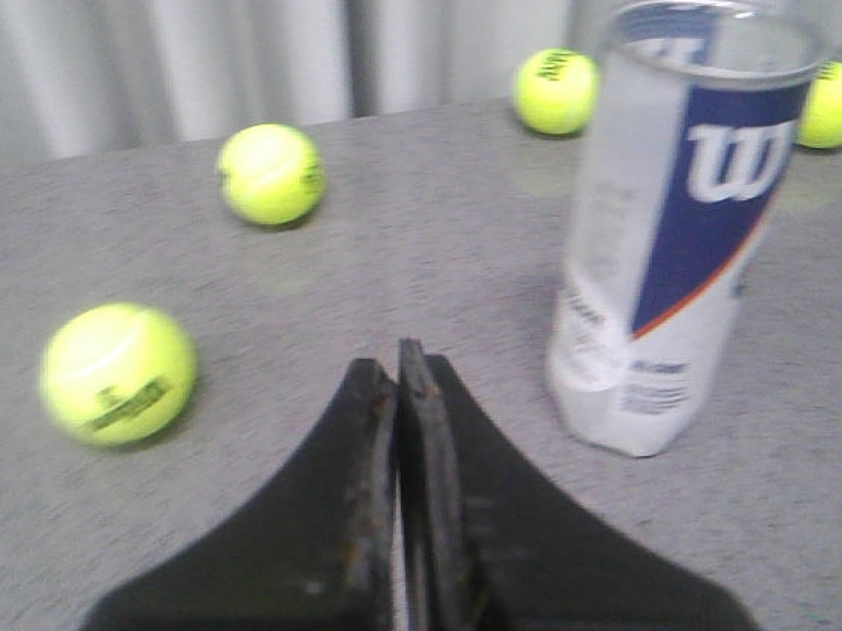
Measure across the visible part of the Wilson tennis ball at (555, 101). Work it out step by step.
Physical span ~ 6.5 cm
Opposite edges: (555, 48), (555, 133)
Span in the image = 133 - 48 = 85 px
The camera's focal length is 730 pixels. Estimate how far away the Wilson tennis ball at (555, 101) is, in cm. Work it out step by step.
Distance = focal length * physical span / span in the image = 730 * 6.5 / 85 = 55.8 cm
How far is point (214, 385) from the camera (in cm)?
39.8
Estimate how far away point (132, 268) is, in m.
0.473
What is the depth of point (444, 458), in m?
0.087
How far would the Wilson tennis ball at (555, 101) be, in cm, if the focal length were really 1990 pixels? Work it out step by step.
Distance = focal length * physical span / span in the image = 1990 * 6.5 / 85 = 152.2 cm
